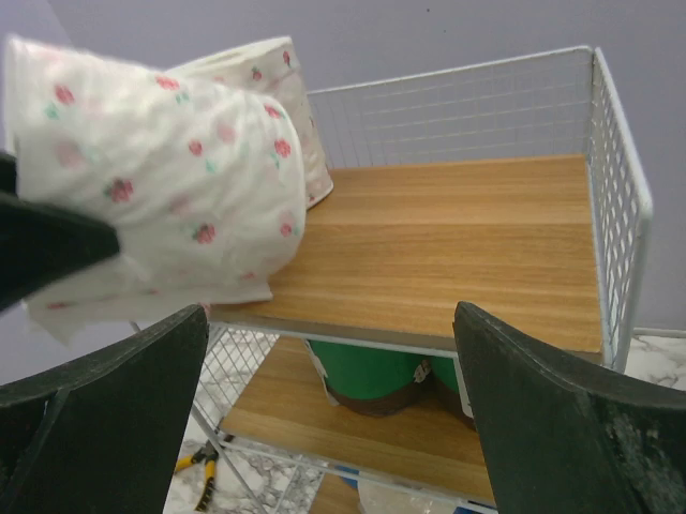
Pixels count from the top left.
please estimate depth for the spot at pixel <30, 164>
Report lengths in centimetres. I'd estimate 14 centimetres.
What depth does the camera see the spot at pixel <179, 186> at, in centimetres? About 17 centimetres from the camera.
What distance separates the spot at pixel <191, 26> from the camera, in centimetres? 61 centimetres, roughly.
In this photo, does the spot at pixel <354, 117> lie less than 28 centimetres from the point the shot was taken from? No
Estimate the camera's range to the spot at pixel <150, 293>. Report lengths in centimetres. 19 centimetres.
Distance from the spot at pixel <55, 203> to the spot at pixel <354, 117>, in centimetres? My estimate is 47 centimetres.
